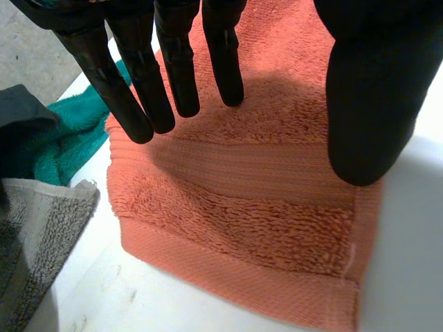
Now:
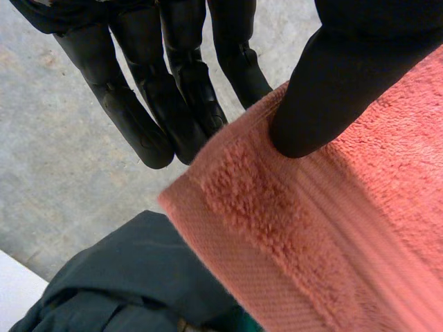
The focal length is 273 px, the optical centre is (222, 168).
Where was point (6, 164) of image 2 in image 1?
out of view
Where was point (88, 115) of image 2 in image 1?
out of view
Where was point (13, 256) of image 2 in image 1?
out of view
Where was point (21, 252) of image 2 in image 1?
out of view
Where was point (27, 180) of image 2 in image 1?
out of view
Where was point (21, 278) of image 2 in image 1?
out of view
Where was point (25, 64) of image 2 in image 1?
out of view
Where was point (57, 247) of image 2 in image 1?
out of view
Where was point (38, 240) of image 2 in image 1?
out of view
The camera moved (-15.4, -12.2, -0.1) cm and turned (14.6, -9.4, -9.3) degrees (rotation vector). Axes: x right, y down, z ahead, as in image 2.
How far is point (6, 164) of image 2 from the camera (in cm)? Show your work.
In image 1: out of view, so can't triangulate
Estimated depth ≈ 52.2 cm
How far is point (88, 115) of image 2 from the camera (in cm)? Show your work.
In image 1: out of view, so can't triangulate
Estimated depth ≈ 55.5 cm
